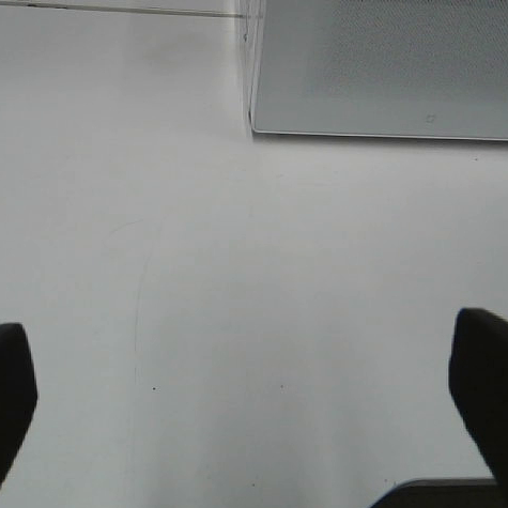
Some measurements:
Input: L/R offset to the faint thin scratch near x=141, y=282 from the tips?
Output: Left by 7.9 cm
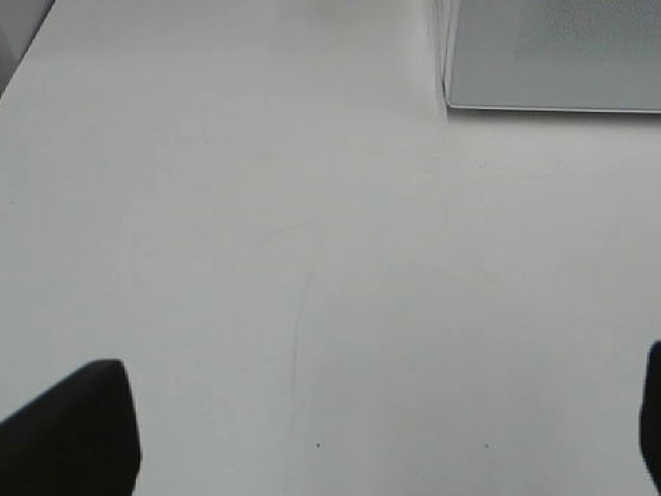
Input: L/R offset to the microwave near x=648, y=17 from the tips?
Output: Right by 18.0 cm
